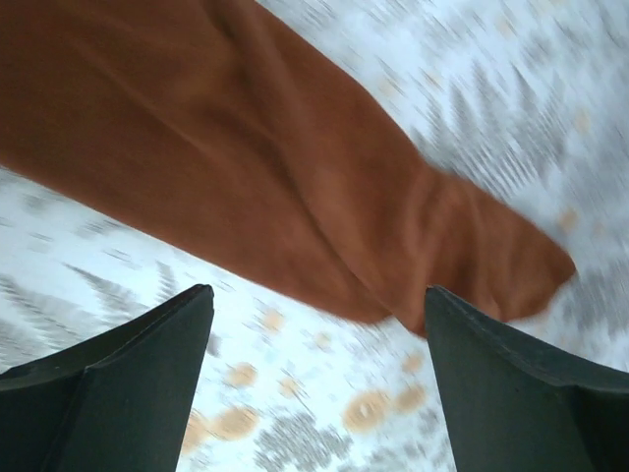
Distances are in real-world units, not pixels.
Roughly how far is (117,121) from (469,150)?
215 mm

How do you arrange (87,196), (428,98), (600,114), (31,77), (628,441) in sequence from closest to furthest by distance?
(628,441) → (31,77) → (87,196) → (428,98) → (600,114)

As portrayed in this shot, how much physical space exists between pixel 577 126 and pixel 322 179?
8.71 inches

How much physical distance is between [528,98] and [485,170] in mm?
57

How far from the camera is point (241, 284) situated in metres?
0.254

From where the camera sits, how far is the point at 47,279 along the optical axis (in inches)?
8.34

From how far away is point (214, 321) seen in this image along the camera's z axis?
0.840ft

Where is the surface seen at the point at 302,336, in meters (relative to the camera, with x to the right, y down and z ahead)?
(-0.008, 0.068, 0.286)

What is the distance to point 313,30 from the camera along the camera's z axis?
21.9 centimetres

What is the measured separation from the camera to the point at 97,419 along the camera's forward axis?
76mm

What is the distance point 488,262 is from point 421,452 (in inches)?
7.93

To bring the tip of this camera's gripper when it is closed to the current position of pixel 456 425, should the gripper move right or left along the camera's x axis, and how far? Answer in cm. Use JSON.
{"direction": "right", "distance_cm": 3.8}

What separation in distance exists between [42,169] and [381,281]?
0.633 feet

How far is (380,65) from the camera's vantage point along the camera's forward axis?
0.787 ft

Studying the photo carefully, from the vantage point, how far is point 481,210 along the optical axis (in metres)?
0.297

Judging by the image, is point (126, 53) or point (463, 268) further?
point (463, 268)

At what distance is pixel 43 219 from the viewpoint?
20.2 centimetres

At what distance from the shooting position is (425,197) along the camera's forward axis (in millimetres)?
269

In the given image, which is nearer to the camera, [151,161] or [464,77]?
[151,161]

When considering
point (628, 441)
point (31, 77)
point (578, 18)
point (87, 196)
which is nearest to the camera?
point (628, 441)

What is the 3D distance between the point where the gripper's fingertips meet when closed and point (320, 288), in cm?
11.3

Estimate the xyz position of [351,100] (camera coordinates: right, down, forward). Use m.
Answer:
(0.020, -0.074, 0.232)

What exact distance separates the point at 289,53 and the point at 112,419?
18.0 centimetres

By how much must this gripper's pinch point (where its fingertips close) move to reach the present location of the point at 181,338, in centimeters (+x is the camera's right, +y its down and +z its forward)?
(-3.8, 0.8, -3.0)

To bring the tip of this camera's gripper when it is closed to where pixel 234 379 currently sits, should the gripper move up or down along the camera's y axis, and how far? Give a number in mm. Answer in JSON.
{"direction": "down", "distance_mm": 72}

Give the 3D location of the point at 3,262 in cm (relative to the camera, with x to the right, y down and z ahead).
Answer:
(-14.7, 1.2, 20.1)

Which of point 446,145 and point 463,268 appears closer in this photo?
point 446,145
